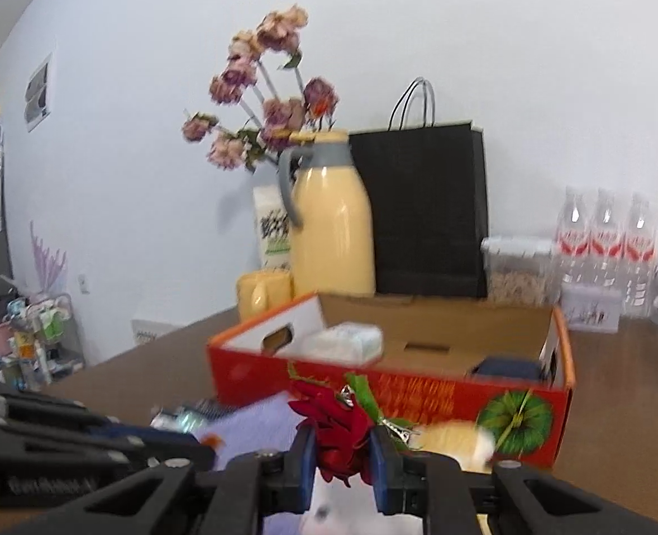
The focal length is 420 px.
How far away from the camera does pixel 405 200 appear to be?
731 mm

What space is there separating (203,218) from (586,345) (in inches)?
39.67

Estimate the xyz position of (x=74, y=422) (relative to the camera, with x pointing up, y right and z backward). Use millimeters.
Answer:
(-77, -138, -181)

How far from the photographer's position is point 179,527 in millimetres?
67

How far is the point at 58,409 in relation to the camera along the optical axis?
0.572ft

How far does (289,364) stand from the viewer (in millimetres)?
347

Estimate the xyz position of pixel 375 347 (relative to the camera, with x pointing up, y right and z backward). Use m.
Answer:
(-0.094, 0.055, -0.484)

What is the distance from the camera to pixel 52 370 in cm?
162.0

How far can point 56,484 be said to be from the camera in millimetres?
98

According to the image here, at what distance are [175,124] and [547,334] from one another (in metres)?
1.147

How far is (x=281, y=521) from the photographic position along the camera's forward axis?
7.69 inches

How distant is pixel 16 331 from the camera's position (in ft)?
5.441

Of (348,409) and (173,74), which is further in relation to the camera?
(173,74)

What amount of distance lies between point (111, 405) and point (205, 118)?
0.645 m

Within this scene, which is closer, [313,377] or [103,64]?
[313,377]

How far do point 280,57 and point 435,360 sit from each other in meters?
0.817

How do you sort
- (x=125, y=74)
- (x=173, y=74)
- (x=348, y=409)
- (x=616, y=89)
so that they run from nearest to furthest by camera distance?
(x=348, y=409) → (x=616, y=89) → (x=173, y=74) → (x=125, y=74)

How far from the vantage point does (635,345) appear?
0.487m

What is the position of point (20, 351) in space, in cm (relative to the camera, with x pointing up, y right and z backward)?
(-35.3, -158.5, -167.0)

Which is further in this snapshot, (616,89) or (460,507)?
(616,89)

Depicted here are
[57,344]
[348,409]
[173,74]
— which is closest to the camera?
[348,409]

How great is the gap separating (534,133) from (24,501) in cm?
82.9

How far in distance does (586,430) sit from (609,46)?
69.5 centimetres
